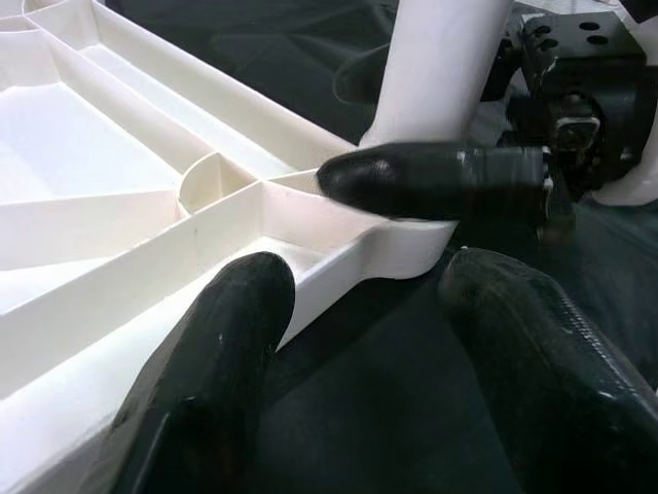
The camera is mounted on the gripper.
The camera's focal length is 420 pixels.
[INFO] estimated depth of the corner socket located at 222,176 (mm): 193
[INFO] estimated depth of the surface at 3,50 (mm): 261
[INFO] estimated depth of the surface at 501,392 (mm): 74
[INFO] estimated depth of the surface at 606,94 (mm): 124
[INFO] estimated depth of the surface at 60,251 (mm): 169
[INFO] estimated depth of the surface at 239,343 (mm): 66
